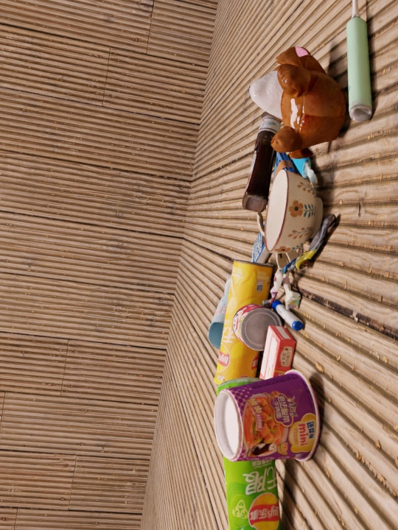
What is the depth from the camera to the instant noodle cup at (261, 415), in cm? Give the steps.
Opposite edges: (214, 416), (320, 416)
Real span across the view ~ 12.7 cm
Span in pixels = 320 - 214 = 106 px
Focal length ~ 680 px
Depth = focal length * real span / span in pixels = 680 * 12.7 / 106 = 81.5 cm
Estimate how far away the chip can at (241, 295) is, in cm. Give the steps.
Opposite edges: (253, 262), (235, 378)
Real span across the view ~ 19.9 cm
Span in pixels = sqrt((253 - 235)**2 + (378 - 262)**2) = 117 px
Depth = focal length * real span / span in pixels = 680 * 19.9 / 117 = 115.7 cm
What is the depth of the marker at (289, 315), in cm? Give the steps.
Opposite edges: (273, 301), (302, 329)
Real span across the view ~ 5.9 cm
Span in pixels = sqrt((302 - 273)**2 + (329 - 301)**2) = 40 px
Depth = focal length * real span / span in pixels = 680 * 5.9 / 40 = 100.3 cm
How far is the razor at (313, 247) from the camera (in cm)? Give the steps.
Opposite edges: (337, 214), (287, 272)
Real span across the view ~ 10.0 cm
Span in pixels = sqrt((337 - 287)**2 + (272 - 214)**2) = 77 px
Depth = focal length * real span / span in pixels = 680 * 10.0 / 77 = 88.3 cm
